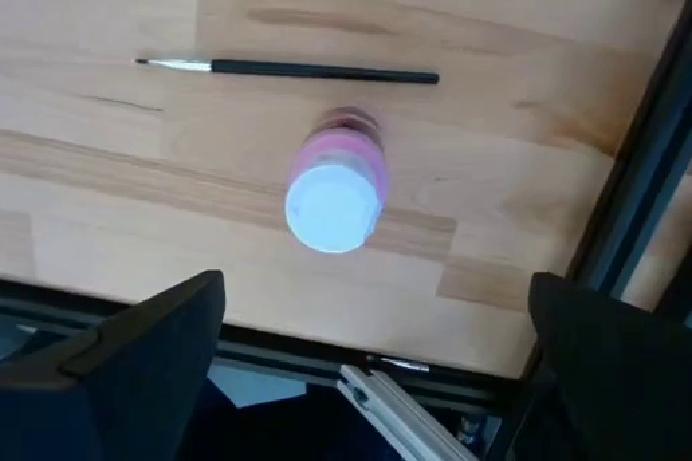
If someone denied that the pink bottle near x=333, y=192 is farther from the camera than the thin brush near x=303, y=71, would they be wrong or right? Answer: Right
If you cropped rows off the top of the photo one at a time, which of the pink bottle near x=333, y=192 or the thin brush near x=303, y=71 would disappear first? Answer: The thin brush
